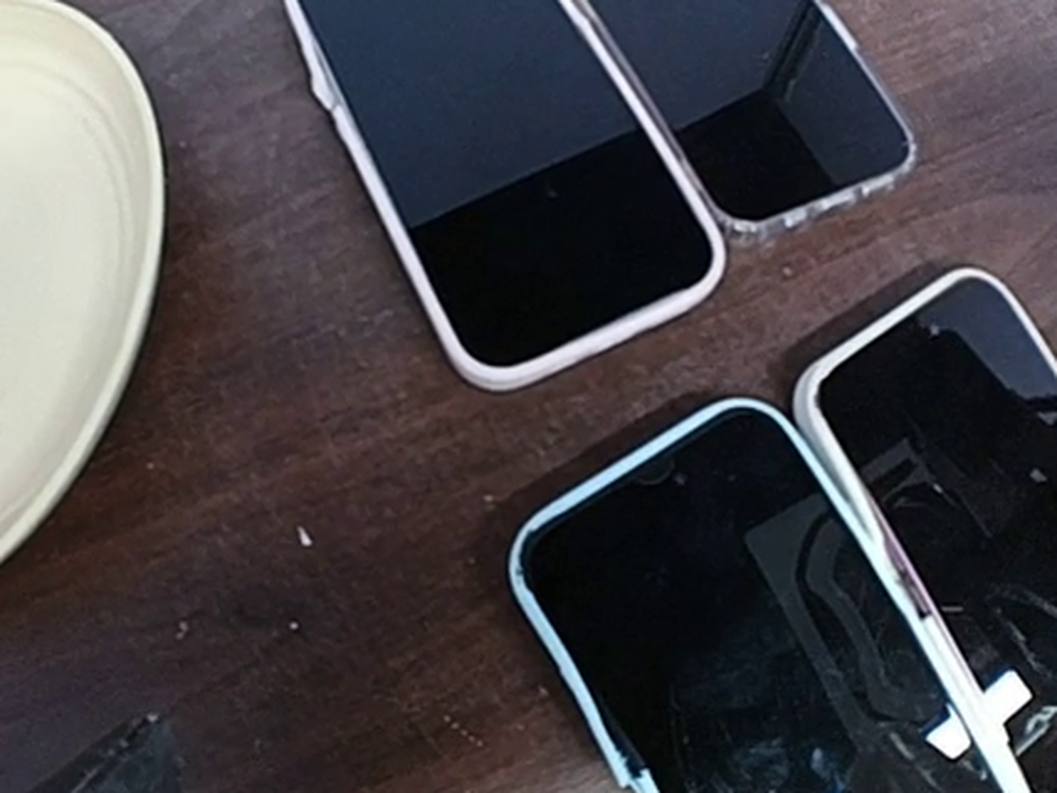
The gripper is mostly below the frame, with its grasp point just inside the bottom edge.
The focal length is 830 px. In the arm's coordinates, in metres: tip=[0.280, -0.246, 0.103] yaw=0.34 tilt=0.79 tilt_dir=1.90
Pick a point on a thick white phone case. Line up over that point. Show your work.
Thick white phone case: pixel (490, 376)
Spot straight below the gripper: (511, 723)
Offset right in the image: about -0.005 m
Offset up in the image: about 0.081 m
Image right, in the arm's axes = (cos(yaw), sin(yaw)) = (cos(0.34), sin(0.34)) = (0.943, 0.333)
Image up, in the arm's axes = (-sin(yaw), cos(yaw)) = (-0.333, 0.943)
Move = offset right * image right + offset up * image up = -0.005 * (0.943, 0.333) + 0.081 * (-0.333, 0.943) = (-0.032, 0.075) m
Target = tip + move = (0.280, -0.246) + (-0.032, 0.075) = (0.248, -0.171) m
Distance to move = sqrt((-0.032)^2 + 0.075^2) = 0.082 m
Lined up before the move (within 0.02 m)? 0.082 >= 0.02, so no
